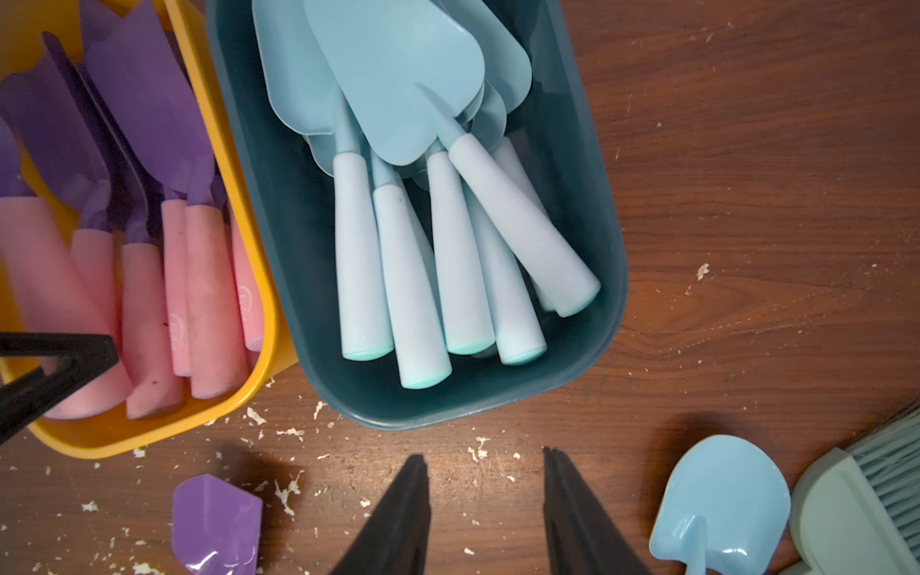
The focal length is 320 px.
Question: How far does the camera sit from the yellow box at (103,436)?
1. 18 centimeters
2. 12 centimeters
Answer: 1

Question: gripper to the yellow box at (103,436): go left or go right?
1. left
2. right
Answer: 1

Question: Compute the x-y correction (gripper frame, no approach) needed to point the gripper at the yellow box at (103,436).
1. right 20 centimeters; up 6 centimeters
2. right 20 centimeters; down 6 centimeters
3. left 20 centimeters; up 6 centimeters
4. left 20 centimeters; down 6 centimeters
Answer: 4

